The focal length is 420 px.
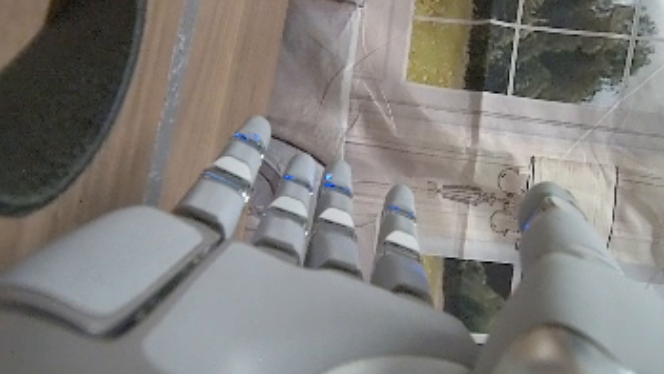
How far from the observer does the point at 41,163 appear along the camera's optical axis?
0.10 meters

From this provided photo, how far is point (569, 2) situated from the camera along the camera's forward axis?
0.47 m

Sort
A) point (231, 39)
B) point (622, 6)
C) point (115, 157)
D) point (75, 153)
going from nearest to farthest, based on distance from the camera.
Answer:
point (75, 153)
point (115, 157)
point (231, 39)
point (622, 6)

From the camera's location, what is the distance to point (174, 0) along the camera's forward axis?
0.21m

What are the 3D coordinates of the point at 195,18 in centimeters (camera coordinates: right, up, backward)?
(-7.5, 8.7, -24.0)

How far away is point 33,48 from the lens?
0.13m

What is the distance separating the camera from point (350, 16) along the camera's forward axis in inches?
19.97

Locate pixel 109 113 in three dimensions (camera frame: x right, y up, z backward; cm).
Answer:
(-5.6, 1.7, -11.2)

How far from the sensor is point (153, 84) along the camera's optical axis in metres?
0.21

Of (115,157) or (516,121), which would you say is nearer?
(115,157)

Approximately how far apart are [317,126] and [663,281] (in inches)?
18.06

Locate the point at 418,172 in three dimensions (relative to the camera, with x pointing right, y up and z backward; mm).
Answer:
(108, 16, -512)

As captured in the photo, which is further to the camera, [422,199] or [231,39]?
[422,199]

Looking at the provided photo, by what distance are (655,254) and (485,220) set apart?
0.684 ft

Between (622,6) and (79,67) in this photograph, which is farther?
(622,6)

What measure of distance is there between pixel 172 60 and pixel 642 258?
55.4cm

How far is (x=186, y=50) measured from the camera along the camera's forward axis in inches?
9.29

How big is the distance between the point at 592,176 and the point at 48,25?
534mm

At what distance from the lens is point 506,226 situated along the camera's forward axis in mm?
507

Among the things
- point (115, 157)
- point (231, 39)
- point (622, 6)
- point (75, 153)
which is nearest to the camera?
point (75, 153)

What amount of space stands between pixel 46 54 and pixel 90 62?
0.01 meters

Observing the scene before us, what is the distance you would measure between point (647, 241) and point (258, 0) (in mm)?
507

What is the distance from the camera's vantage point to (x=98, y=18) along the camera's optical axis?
0.13 meters
